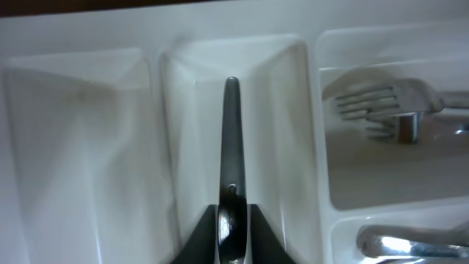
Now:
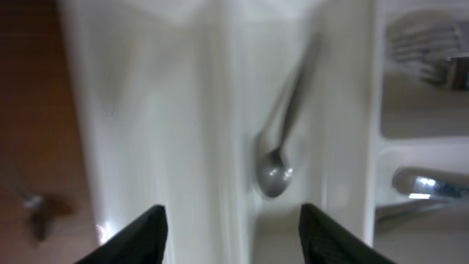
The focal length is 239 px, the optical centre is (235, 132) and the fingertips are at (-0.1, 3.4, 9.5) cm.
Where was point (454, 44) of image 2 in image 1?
[394, 103]
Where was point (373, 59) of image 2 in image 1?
[314, 126]
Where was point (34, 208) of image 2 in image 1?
out of view
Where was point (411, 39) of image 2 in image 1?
[355, 97]
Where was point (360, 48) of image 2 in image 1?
[301, 112]
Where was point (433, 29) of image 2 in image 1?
[374, 87]
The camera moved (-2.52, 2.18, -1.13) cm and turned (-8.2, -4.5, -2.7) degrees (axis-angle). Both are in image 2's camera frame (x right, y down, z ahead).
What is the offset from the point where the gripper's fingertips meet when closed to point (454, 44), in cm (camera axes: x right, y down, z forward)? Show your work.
Same point in image 1: (394, 103)
Lens distortion: small
With the camera's turn undone = (394, 103) rotated by (8.2, 4.5, 2.7) degrees = (430, 73)
Shift in y = 73 - 44 = 29 px
Pixels from centre = 73 - 132 = -59 px
Depth = (focal length · move down - pixels from centre · move ahead) / shift = (239 · 2.18 - (-59) · (-1.13)) / 29 = (521.02 - 66.67) / 29 = 454.35 / 29 = 15.7 cm
Right of the camera ≈ 14.6 cm
Down from the camera ≈ -5.9 cm
From the fingertips = (right, down, depth) - fingertips = (14.6, -5.9, 15.7) - (-0.1, 3.4, 9.5) = (14.7, -9.3, 6.2) cm
Between the fingers? no
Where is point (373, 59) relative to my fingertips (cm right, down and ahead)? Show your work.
Same point in image 1: (314, 126)
Lens distortion: small
With the camera's turn undone = (314, 126) rotated by (8.2, 4.5, 2.7) degrees = (338, 95)
Shift in y = 95 - 59 = 36 px
Pixels from centre = 95 - 132 = -37 px
Depth = (focal length · move down - pixels from centre · move ahead) / shift = (239 · 2.18 - (-37) · (-1.13)) / 36 = (521.02 - 41.81) / 36 = 479.21 / 36 = 13.3 cm
Right of the camera = (x - centre x) · depth / focal length = (373 - 235) · 13.3 / 239 = 7.7 cm
Down from the camera = (y - centre y) · depth / focal length = (59 - 132) · 13.3 / 239 = -4.1 cm
From the fingertips = (right, down, depth) - fingertips = (7.7, -4.1, 13.3) - (-0.1, 3.4, 9.5) = (7.8, -7.5, 3.8) cm
Between the fingers? no
